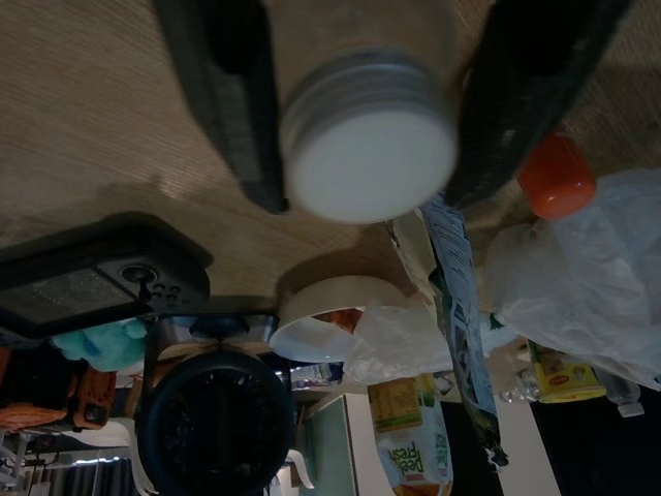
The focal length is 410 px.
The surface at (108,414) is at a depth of 45.6cm.
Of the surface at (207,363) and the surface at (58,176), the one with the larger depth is the surface at (207,363).
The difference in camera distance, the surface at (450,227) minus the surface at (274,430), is -15.4cm.
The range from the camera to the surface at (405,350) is 32.7cm.
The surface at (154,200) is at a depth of 27.0cm.
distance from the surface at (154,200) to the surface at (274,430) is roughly 24.8cm
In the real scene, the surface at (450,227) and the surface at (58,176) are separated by 23.5cm, point to point.
